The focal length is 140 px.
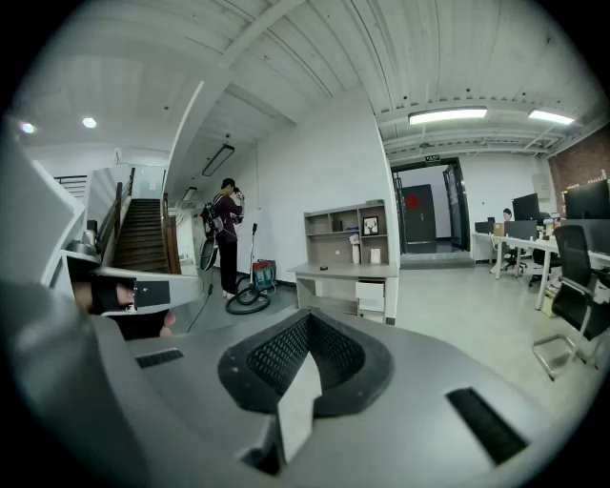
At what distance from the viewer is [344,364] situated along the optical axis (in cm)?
6.5

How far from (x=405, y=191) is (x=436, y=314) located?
3401 millimetres

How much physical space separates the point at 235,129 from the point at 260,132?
42.5 centimetres

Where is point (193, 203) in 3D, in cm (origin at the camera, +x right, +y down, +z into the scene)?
(-431.0, -132.3, 439.2)

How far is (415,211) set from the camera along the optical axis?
3423mm

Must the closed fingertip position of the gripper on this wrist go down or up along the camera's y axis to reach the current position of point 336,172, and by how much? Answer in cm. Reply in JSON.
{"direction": "up", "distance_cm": 81.2}

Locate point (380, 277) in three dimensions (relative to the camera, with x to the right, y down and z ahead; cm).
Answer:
(52.9, 28.7, 98.6)

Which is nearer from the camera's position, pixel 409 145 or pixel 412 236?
pixel 409 145

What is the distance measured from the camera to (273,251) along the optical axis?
2268mm

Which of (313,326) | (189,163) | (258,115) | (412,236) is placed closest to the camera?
(313,326)

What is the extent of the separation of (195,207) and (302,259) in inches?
196.79

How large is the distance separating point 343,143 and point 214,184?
3.66m

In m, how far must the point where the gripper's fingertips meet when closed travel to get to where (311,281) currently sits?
1.60

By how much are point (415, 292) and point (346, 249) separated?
4.839 ft

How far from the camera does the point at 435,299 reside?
1521 mm

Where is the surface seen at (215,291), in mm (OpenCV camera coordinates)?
(-1526, 848, 2029)

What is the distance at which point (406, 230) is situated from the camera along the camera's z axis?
3.59 m

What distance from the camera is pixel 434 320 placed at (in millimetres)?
1140

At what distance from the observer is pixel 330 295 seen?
163.1 centimetres

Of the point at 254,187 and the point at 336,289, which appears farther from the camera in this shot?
the point at 254,187

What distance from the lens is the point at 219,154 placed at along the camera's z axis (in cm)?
199.6

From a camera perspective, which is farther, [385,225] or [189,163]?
[189,163]

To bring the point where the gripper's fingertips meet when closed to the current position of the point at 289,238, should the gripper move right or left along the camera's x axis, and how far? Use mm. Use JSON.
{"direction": "left", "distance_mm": 284}

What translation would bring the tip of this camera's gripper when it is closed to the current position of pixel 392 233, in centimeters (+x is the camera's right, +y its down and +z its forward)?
(78.1, -10.2, 113.4)

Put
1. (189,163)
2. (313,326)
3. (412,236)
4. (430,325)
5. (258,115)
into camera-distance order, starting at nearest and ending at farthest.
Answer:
(313,326)
(430,325)
(258,115)
(189,163)
(412,236)

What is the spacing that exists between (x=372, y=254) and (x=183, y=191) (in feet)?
18.09

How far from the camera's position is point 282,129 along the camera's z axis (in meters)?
1.97
